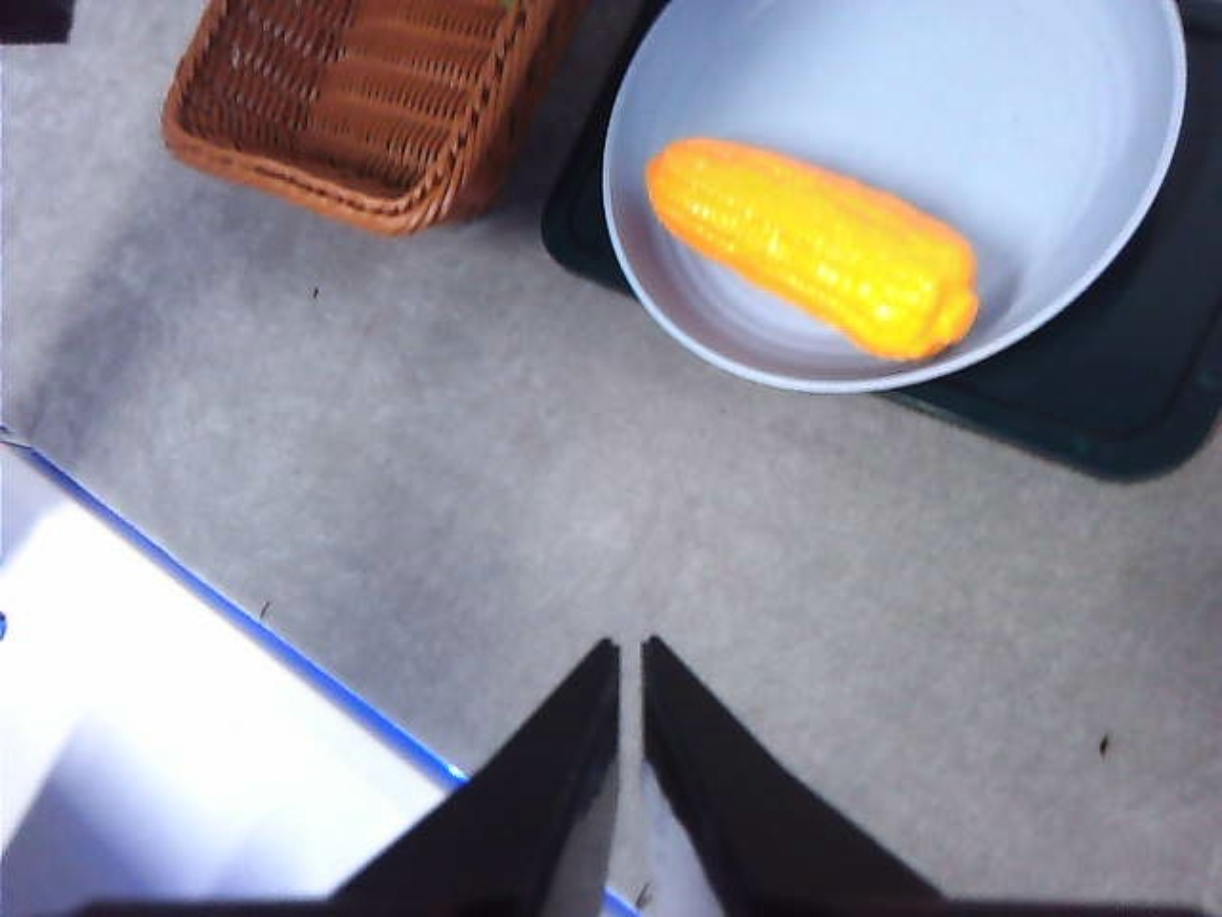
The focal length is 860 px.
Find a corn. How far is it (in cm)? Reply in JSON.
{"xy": [825, 239], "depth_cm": 28.3}
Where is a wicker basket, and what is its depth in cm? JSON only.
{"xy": [379, 113], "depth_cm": 43.9}
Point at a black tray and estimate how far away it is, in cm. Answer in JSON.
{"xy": [1110, 392], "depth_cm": 28.0}
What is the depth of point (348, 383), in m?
0.42
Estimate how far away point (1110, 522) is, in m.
0.28
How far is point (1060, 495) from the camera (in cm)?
28.3
